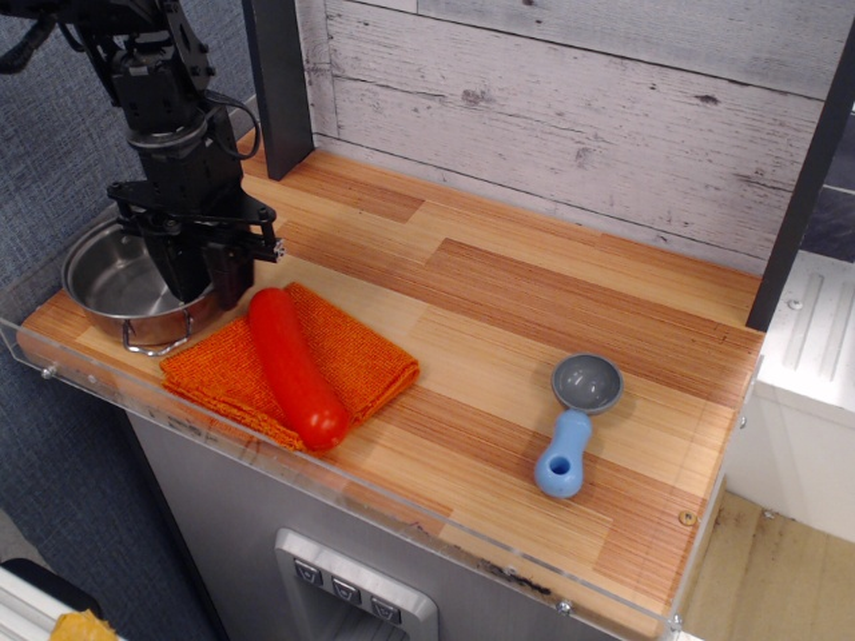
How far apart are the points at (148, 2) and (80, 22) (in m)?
0.029
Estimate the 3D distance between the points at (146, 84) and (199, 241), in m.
0.095
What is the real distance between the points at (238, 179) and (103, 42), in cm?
9.7
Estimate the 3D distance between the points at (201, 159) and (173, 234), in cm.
5.6
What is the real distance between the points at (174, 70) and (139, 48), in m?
0.029
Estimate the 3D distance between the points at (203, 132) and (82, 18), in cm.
8.6
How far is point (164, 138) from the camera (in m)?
0.395
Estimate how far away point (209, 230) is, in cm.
44.5
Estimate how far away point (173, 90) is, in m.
0.381
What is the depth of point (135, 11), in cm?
32.2
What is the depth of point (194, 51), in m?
0.388
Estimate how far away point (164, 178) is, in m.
0.413
